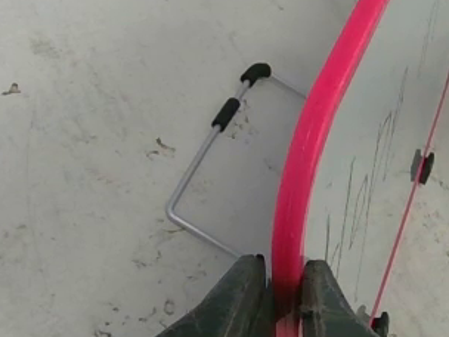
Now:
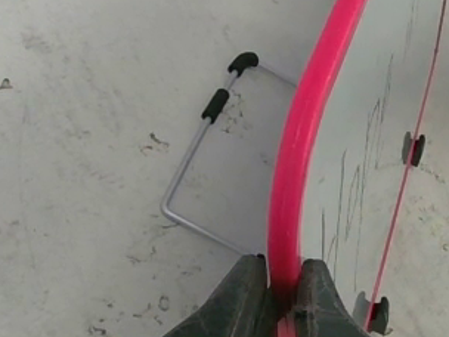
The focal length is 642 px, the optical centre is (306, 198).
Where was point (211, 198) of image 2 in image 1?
[217, 203]
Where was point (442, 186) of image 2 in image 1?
[446, 193]
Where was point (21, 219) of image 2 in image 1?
[28, 223]
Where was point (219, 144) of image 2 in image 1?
[225, 149]
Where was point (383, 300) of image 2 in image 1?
[387, 306]
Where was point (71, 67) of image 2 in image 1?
[79, 72]
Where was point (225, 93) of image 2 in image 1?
[235, 102]
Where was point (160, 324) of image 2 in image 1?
[165, 328]
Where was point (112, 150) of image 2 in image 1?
[119, 154]
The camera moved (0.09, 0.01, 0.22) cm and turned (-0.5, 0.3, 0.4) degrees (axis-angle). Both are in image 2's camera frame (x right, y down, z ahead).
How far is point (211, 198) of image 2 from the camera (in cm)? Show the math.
In image 1: (217, 203)
Lens distortion: small
Without the rotation = (217, 203) rotated by (0.5, -0.3, -0.4) degrees = (214, 198)
Shift in x = 214 − 211 = 3 px, too small to triangulate
Depth ≈ 42.4 cm
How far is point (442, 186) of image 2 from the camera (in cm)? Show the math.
In image 1: (446, 193)
Lens distortion: small
Without the rotation = (446, 193) rotated by (0.5, -0.3, -0.4) degrees = (442, 186)
Shift in x = 442 − 442 = 0 px, too small to triangulate
Depth ≈ 55.4 cm
